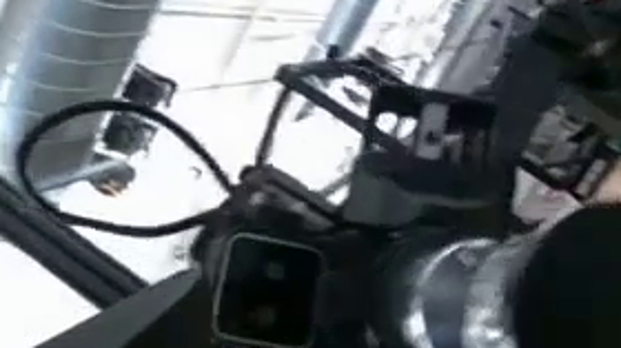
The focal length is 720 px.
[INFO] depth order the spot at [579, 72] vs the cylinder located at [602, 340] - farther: the spot at [579, 72]
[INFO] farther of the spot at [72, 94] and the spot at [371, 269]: the spot at [72, 94]
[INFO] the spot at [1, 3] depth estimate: 2.44 m
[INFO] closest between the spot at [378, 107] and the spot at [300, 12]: the spot at [378, 107]
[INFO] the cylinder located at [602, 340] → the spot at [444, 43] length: 5.07 m
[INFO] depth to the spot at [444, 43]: 5.02 m
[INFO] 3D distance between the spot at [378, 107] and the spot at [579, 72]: 0.29 m
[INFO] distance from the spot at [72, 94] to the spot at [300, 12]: 2.01 m
